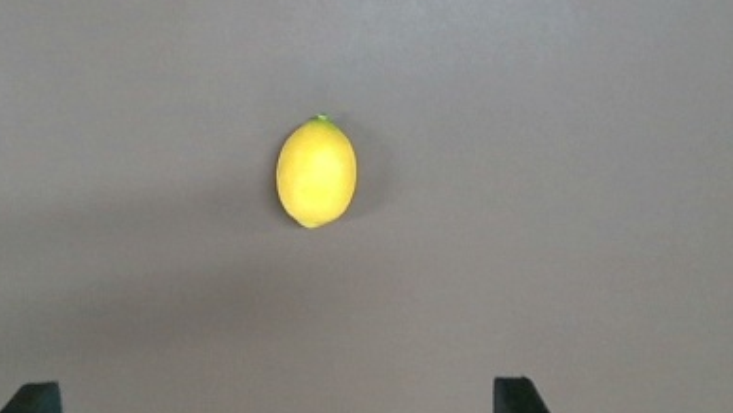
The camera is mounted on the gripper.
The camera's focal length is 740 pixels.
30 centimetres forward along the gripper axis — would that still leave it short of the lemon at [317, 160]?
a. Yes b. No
a
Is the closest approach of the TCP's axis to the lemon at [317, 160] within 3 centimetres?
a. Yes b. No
a
